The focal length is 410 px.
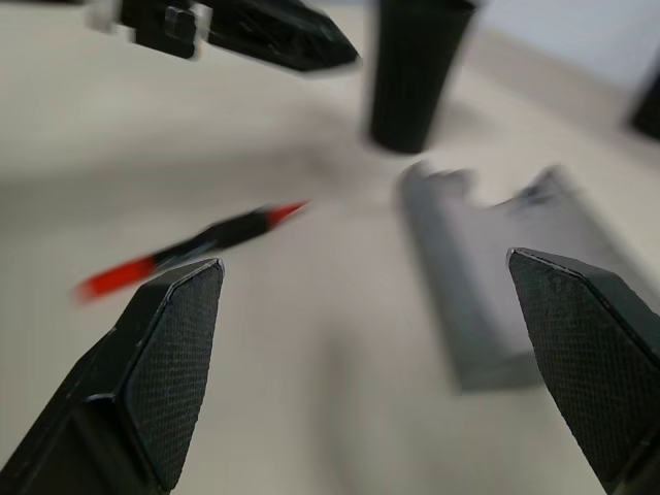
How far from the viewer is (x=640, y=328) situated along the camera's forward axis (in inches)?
2.43

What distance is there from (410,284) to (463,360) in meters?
0.06

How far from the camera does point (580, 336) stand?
0.238 feet

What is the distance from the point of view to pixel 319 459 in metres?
0.16

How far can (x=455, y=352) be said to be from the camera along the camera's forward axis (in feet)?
0.64

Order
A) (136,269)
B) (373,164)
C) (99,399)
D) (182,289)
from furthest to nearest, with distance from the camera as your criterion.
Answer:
(373,164) → (136,269) → (182,289) → (99,399)

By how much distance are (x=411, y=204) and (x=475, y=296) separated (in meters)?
0.08

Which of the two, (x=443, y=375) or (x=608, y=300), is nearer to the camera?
(x=608, y=300)

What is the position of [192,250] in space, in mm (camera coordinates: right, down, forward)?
(-73, 2, 225)

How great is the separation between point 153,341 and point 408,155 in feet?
1.02

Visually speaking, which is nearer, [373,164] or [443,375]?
[443,375]

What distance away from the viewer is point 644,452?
6.1 centimetres

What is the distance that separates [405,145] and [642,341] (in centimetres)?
29.3

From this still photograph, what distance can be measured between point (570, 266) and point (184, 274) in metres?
0.08

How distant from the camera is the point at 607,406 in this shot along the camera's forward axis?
65 millimetres

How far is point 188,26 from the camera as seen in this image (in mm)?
183

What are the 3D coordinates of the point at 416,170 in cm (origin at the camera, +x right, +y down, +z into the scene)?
(5.9, -5.0, 26.5)

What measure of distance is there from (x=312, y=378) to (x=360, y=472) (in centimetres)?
4.4

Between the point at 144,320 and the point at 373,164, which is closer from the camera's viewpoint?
the point at 144,320

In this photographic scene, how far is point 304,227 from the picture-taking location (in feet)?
0.86

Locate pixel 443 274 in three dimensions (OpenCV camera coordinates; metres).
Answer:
(0.062, 0.014, 0.214)

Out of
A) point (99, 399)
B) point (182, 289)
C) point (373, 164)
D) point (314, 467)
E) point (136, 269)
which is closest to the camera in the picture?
point (99, 399)

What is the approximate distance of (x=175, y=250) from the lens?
0.22m
